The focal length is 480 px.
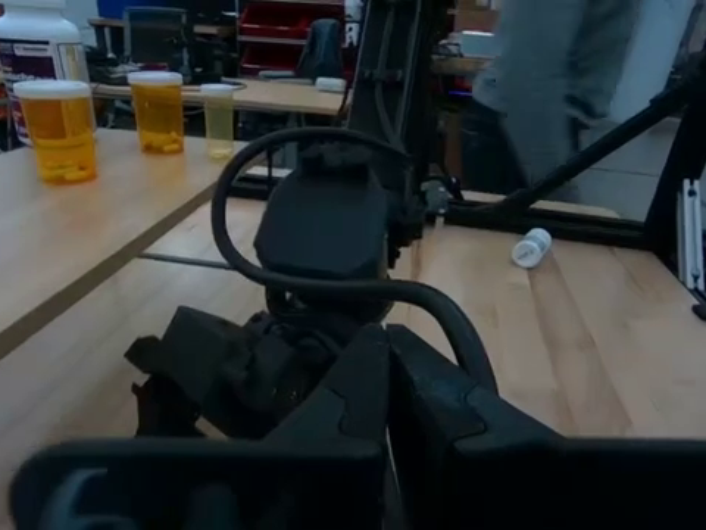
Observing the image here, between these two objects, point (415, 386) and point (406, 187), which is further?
point (406, 187)

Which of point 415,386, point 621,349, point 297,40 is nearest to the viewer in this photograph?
point 415,386

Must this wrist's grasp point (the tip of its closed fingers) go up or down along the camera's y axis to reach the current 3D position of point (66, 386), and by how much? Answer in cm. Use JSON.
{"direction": "down", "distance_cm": 7.4}

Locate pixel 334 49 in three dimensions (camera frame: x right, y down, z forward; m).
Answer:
(-0.115, -1.329, 2.940)

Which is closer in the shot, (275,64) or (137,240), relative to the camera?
(137,240)

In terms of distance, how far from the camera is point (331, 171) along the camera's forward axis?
23.3 centimetres

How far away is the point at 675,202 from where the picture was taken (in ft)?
2.163

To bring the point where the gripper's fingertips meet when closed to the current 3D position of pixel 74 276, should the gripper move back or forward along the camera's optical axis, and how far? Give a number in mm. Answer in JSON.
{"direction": "forward", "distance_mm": 115}

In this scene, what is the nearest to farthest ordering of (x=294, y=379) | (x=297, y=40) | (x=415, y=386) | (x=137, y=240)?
(x=415, y=386), (x=294, y=379), (x=137, y=240), (x=297, y=40)

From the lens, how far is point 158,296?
1.602ft

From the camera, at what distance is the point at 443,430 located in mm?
63

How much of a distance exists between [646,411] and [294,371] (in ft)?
1.065

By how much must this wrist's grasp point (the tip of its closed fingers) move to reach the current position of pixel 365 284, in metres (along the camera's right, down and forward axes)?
(-0.003, -0.012, 0.090)

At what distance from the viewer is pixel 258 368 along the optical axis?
211 millimetres

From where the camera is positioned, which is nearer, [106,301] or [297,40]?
[106,301]

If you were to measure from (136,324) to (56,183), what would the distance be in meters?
0.156

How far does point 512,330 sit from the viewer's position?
48.3 cm

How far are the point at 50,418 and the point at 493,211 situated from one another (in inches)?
24.36

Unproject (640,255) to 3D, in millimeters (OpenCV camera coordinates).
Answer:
(414, -14, 688)

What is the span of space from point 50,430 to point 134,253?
15.8 centimetres

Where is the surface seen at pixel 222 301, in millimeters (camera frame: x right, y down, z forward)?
(-135, 37, 490)

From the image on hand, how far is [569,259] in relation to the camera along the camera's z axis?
0.657 m

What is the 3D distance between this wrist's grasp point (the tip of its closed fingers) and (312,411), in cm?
4.5

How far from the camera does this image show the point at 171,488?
34mm

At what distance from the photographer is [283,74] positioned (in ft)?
10.357

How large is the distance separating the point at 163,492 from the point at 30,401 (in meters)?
0.393

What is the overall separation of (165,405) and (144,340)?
0.153ft
